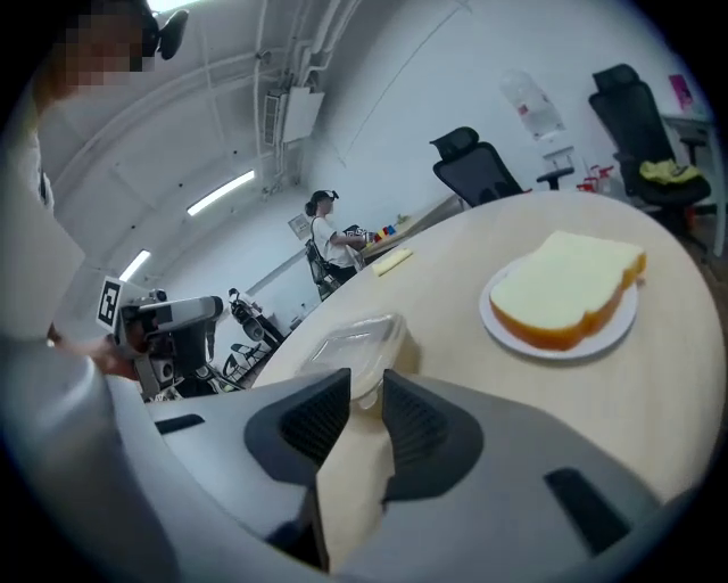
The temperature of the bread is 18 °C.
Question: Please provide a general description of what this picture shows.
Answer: A wide-angle view past a gripper's jaws shows a round wooden table holding bread on a white plate, a clear-lidded container and a small pale yellow item, with people and black office chairs in the room beyond.

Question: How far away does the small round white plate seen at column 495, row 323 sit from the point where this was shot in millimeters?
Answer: 134

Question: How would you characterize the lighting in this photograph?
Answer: Bright, artificial indoor lighting.

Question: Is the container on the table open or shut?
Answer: The container appears to be shut.

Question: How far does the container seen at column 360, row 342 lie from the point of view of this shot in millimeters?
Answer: 206

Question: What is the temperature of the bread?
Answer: The temperature of the bread is 18 °C.

